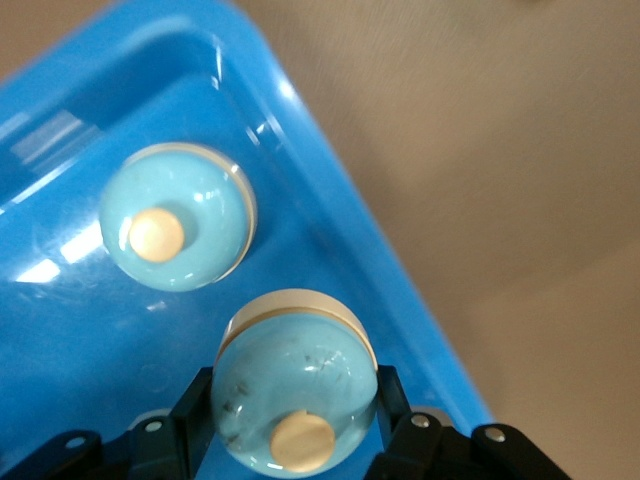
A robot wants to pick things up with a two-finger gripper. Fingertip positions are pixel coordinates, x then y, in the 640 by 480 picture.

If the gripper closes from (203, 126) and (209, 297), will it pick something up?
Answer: Yes

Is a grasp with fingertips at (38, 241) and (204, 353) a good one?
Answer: No

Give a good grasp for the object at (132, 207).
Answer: [[128, 133], [241, 290]]

